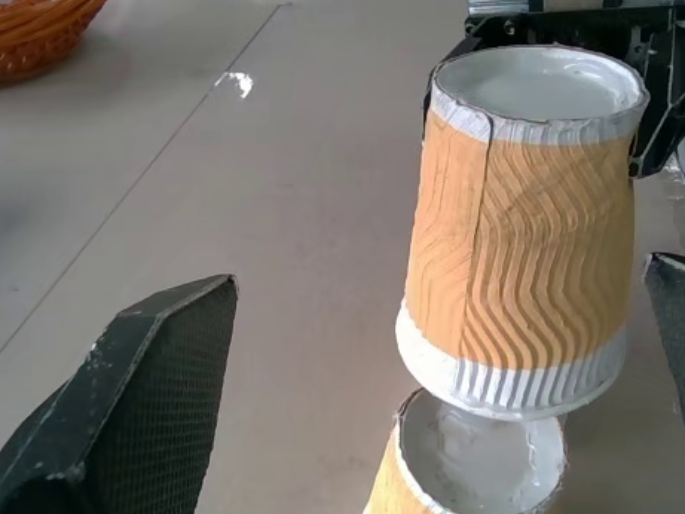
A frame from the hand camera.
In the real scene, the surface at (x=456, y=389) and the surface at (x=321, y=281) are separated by 0.18 m, point to point.
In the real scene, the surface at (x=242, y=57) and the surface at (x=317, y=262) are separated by 0.28 m, point to point.
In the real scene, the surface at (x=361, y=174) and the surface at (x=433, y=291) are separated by 0.26 m, point to point.
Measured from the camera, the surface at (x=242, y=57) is 0.54 m away.
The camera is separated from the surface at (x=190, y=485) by 0.08 m.
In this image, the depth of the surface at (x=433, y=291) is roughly 0.16 m.
